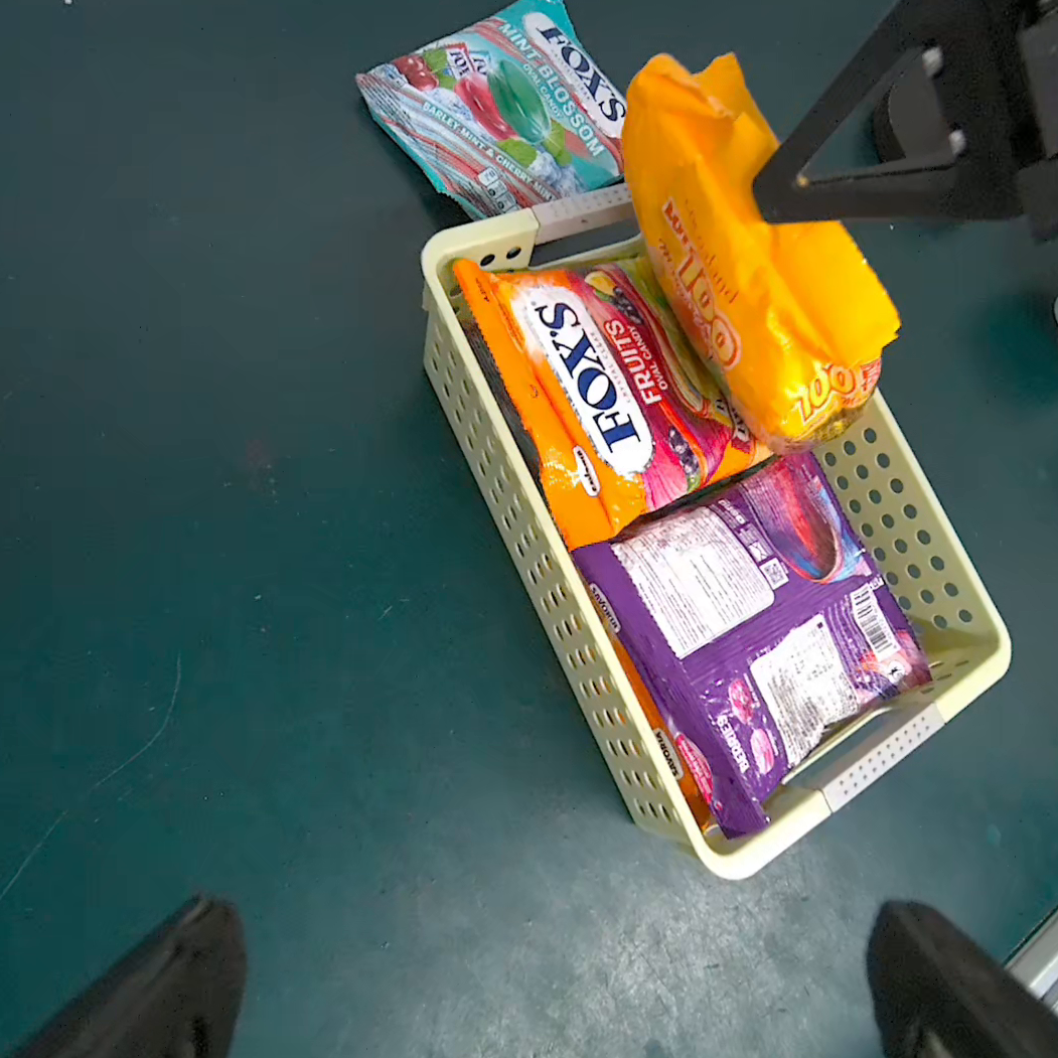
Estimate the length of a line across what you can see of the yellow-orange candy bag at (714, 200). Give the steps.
True size ≈ 14.8 cm
Edge pixels: (635, 78), (853, 415)
Apparent size = √((853 − 635)² + (415 − 78)²) = 401 px
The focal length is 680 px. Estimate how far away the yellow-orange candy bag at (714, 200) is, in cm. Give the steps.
Distance from the camera = focal length × true size ÷ apparent size = 680 × 14.8 ÷ 401 = 25.1 cm
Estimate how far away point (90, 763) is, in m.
0.285
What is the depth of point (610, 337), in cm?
31.2
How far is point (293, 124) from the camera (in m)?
0.386
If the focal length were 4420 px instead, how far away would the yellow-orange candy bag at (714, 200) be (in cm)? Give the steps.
Distance from the camera = focal length × true size ÷ apparent size = 4420 × 14.8 ÷ 401 = 163.1 cm
